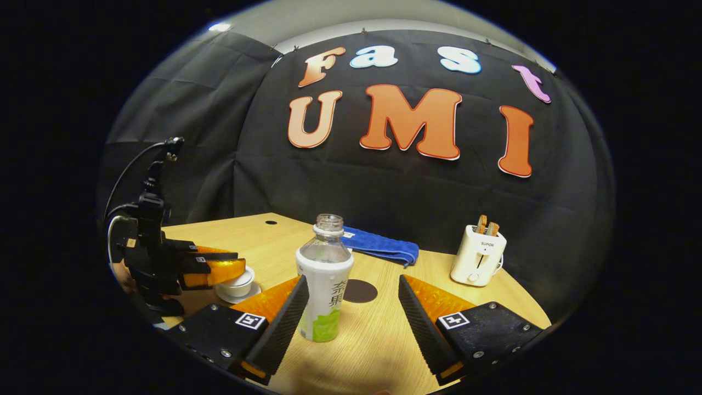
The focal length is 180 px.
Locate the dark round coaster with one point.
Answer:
(360, 291)

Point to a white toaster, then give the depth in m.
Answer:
[477,255], 0.295 m

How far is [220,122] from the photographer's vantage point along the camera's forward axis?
2.221ft

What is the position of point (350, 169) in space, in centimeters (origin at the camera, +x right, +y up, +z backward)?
(-0.3, 12.5, -59.9)

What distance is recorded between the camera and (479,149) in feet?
1.322

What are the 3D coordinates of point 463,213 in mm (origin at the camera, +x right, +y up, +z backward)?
(337, -40, -458)

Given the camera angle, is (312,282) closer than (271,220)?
Yes

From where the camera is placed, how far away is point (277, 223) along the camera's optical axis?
678 mm

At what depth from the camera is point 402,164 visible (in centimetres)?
52.0

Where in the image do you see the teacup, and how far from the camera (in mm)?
(239,287), 185 mm

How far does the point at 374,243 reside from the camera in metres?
0.493

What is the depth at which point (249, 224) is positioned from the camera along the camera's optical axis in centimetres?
60.5

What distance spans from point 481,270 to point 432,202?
27.5cm

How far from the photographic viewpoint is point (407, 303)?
0.351 feet

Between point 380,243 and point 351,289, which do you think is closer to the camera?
point 351,289

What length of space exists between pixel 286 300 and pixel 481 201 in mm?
547

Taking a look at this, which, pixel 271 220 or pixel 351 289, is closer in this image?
pixel 351 289

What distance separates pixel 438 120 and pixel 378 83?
0.290 meters

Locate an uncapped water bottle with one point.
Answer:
[326, 280]

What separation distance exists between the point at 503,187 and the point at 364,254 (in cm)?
47.9

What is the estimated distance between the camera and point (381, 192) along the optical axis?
1.842ft
